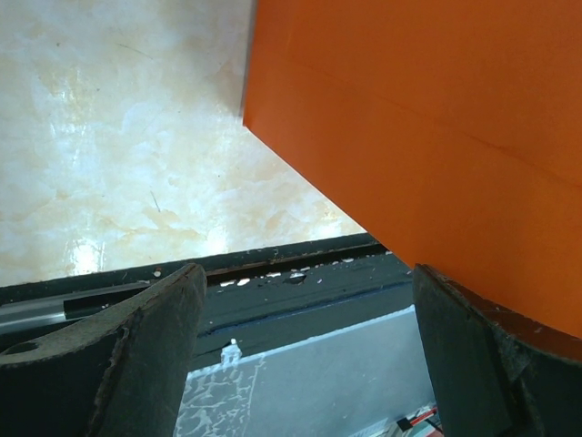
Q1. Estimate how far from the lens pixel x=556, y=191 is. [centimetres] Number only.
A1. 9.7

Q2. Tell me the distance between the camera and pixel x=442, y=138. [centimetres] Number only.
A2. 12.7

Q3. From the camera, how far is pixel x=40, y=114? [centimetres] Number only.
A3. 22.4

Q4. Can you tell how far pixel x=395, y=204 is from the camera? [centimetres] Number only.
A4. 15.2

Q5. Pixel x=250, y=22 — depth? [centimetres] Number only.
A5. 24.7

Q6. Depth to pixel x=356, y=58, please. [centimetres] Number only.
A6. 16.2

